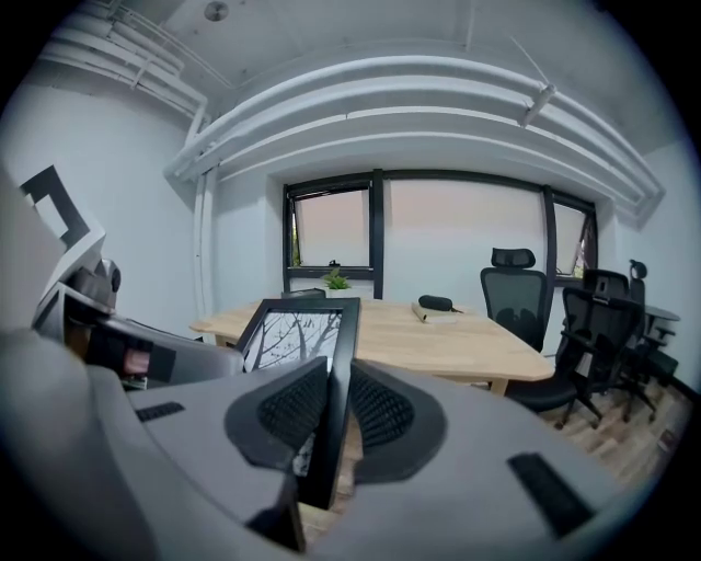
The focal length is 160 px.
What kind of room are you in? An office or meeting room.
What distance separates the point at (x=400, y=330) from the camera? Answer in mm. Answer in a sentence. The distance from the camera to the point at (x=400, y=330) is 592 millimetres.
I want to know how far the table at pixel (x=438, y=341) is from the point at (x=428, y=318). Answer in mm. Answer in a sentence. The distance from the table at pixel (x=438, y=341) to the point at (x=428, y=318) is 165 millimetres.
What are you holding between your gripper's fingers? A dark picture frame is held between your gripper's fingers.
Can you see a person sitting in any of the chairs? No, the chairs are empty.
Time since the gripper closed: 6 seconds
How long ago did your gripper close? 6 seconds ago.
